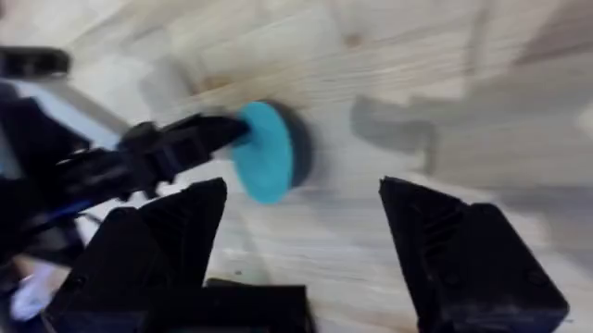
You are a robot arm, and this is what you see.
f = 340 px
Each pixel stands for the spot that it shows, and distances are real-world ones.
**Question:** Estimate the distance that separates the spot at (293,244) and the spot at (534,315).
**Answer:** ~34.9 centimeters.

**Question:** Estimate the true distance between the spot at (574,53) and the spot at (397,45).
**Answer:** ~12.1 centimeters.

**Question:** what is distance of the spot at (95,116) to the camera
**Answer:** ~34.1 centimeters.

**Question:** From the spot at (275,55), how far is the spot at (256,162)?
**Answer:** ~12.5 centimeters.

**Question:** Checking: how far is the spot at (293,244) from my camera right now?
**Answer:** ~43.3 centimeters.

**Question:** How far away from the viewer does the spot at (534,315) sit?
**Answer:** ~9.9 centimeters.

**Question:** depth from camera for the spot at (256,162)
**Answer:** ~40.4 centimeters.

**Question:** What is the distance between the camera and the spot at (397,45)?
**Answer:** ~28.7 centimeters.

